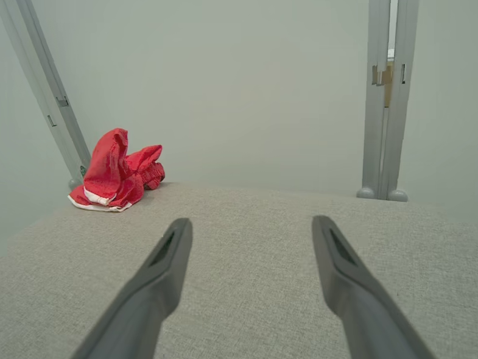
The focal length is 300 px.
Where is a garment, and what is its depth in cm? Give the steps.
Position in the image: (115, 172)
Edges: (90, 159), (144, 191)
Apparent span = sqrt((144 - 90)**2 + (191 - 159)**2) = 63 px
Real span ~ 9.8 cm
Distance from the camera = focal length * real span / apparent span = 300 * 9.8 / 63 = 46.7 cm
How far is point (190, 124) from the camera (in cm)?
83.8
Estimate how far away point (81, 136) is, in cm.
106.9
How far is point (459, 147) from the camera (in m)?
0.573
